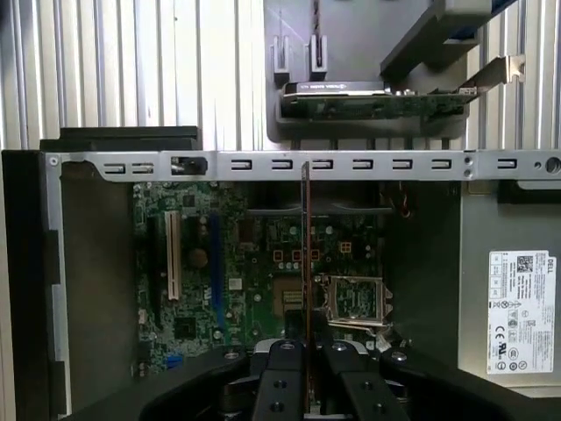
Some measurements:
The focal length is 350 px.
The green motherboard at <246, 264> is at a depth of 13.8 in.
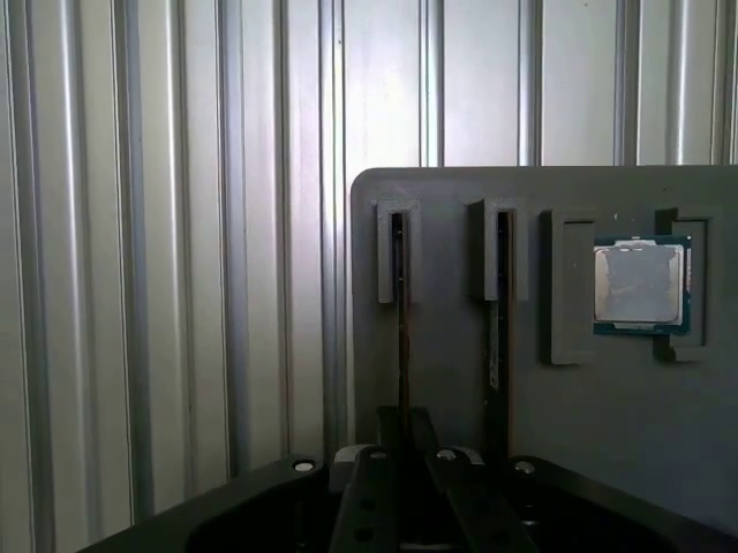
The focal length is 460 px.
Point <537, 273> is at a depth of 6.9 in.
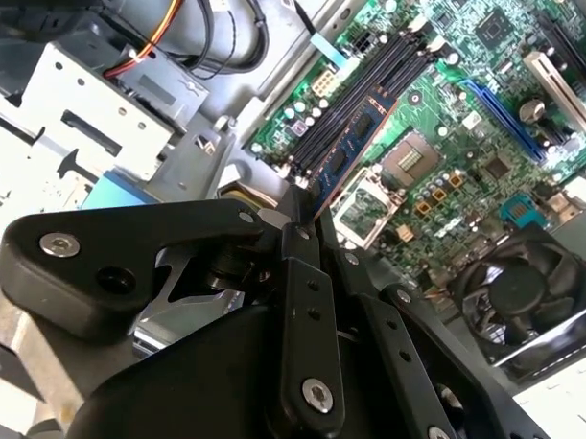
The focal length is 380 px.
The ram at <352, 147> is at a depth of 5.4 in.
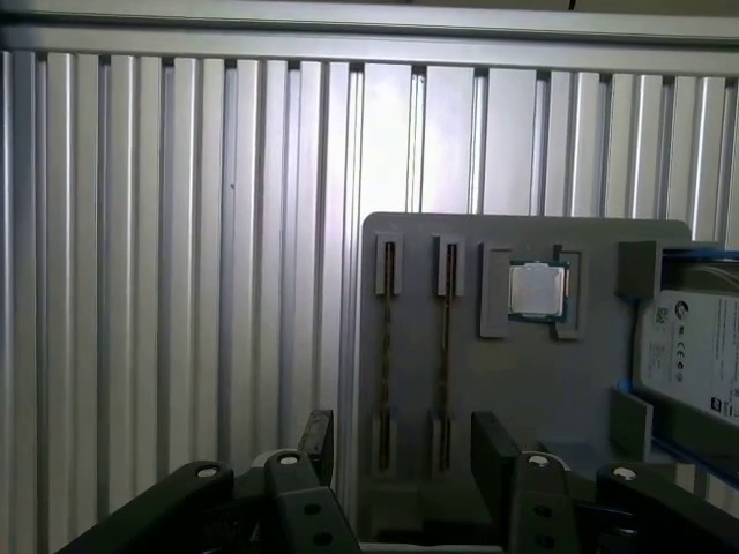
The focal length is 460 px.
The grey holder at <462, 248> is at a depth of 10.6 in.
